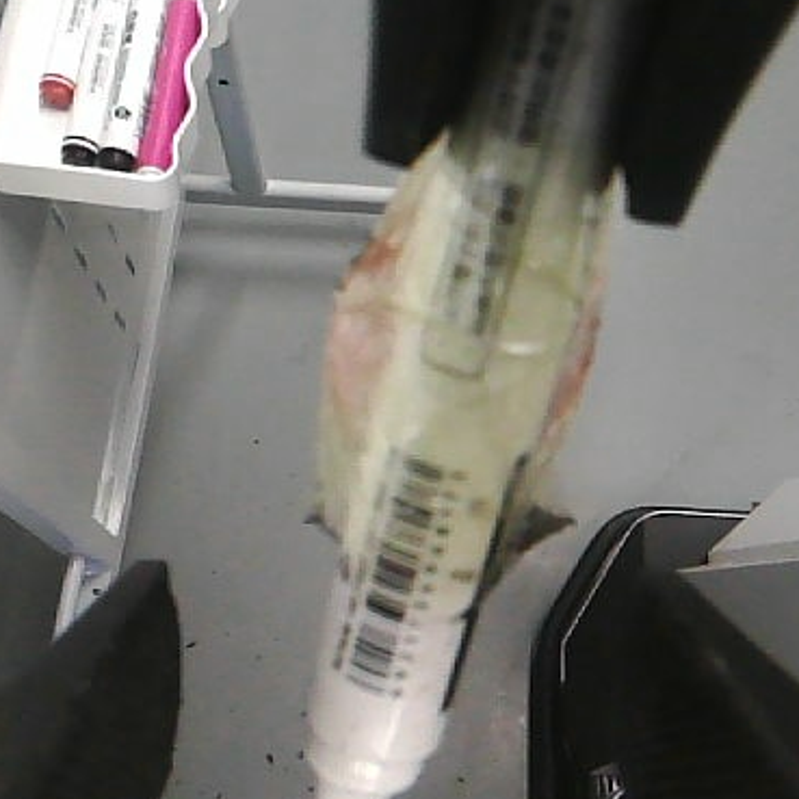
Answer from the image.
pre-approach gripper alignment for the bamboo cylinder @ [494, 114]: Bamboo cylinder not found
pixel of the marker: [425, 596]
